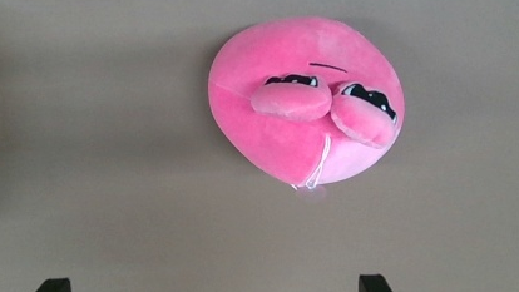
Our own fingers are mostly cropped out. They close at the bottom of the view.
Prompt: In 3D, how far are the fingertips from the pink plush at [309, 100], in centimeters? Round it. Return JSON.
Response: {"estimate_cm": 21}

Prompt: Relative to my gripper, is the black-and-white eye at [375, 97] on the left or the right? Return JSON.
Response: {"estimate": "right"}

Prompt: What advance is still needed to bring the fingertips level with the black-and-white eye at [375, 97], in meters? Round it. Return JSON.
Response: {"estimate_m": 0.23}

